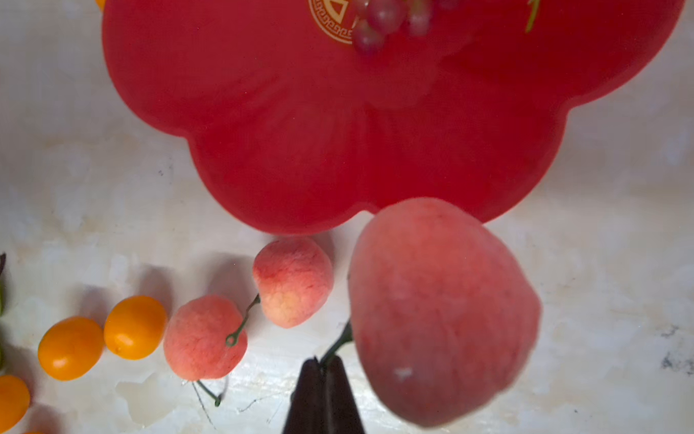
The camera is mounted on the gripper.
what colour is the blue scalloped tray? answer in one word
red
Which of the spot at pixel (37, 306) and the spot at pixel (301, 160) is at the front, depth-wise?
spot at pixel (301, 160)
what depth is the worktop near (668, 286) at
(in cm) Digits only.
18.6
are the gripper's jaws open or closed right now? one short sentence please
the jaws are closed, pinching a green stem.
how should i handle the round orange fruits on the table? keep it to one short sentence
grip them gently around the sides so they don't roll away.
